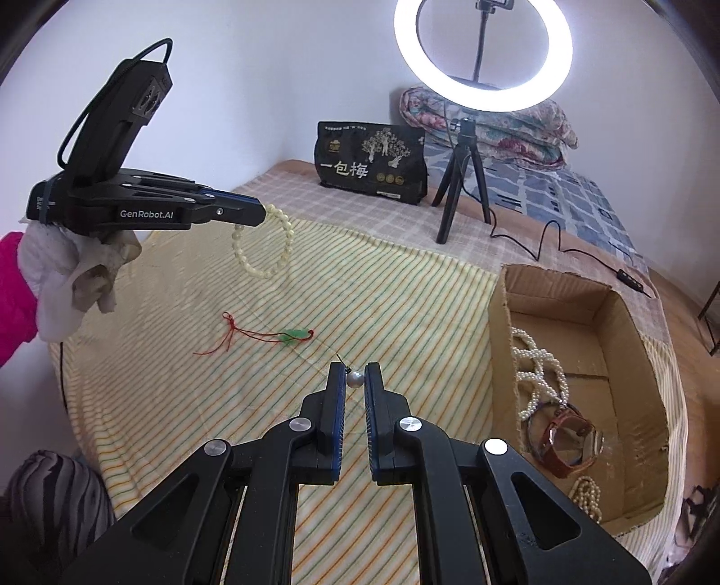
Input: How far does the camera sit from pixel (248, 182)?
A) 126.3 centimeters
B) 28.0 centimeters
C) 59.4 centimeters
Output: C
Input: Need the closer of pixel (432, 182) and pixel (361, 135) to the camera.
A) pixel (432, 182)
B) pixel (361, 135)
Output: B
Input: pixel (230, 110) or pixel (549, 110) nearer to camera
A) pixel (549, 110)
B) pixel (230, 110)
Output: B
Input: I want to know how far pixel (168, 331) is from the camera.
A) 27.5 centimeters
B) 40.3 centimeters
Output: A
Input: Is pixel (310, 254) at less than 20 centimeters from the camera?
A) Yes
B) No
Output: B
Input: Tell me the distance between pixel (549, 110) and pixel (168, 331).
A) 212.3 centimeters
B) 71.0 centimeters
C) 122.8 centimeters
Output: C
